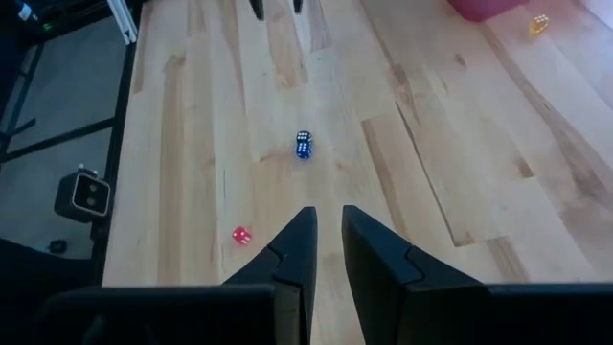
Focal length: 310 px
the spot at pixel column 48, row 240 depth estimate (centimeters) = 146.8
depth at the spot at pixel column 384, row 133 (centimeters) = 33.5
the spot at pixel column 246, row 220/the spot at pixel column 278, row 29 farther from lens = spot at pixel column 278, row 29
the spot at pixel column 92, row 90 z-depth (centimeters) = 193.4
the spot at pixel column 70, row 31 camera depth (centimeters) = 61.2
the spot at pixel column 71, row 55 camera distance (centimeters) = 219.2
